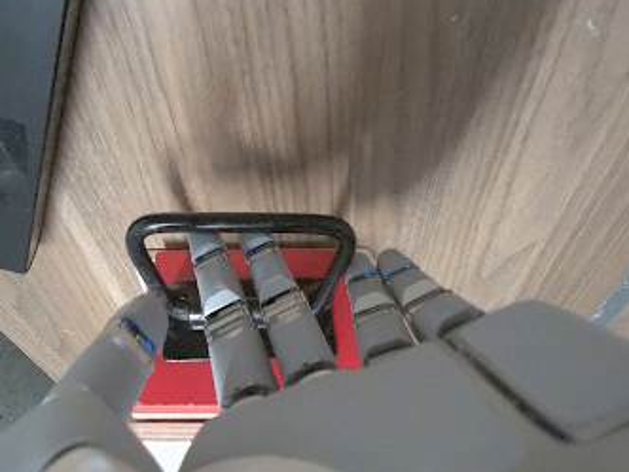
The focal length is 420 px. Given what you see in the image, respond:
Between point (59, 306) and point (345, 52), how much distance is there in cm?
25.3

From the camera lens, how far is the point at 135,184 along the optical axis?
0.22 metres

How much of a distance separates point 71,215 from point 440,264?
229mm

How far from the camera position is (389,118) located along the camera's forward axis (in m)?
0.21

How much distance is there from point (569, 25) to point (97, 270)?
0.889 feet

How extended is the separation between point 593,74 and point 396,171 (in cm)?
8.6

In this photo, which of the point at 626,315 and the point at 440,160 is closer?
the point at 440,160

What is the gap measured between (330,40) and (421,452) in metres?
0.15

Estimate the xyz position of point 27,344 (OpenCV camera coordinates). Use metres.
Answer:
(-0.241, 0.083, 0.321)

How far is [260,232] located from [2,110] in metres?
0.11

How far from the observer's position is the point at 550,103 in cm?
20.9

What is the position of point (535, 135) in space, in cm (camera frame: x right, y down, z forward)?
(10.3, -4.3, 22.1)

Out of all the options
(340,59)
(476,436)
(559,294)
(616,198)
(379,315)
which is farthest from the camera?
(559,294)

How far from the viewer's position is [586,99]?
0.21 metres

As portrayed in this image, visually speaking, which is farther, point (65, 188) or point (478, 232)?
point (478, 232)

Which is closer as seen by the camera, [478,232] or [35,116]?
[35,116]

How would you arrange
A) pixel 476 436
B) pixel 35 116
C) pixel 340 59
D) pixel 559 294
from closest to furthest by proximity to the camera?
1. pixel 476 436
2. pixel 35 116
3. pixel 340 59
4. pixel 559 294

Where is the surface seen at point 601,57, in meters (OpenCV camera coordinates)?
(0.116, -0.066, 0.196)

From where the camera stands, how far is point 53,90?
15.0 centimetres

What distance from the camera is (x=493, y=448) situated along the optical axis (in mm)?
62

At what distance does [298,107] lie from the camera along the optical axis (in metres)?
0.20

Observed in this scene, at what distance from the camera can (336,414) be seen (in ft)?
0.23

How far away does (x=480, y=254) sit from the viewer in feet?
0.92
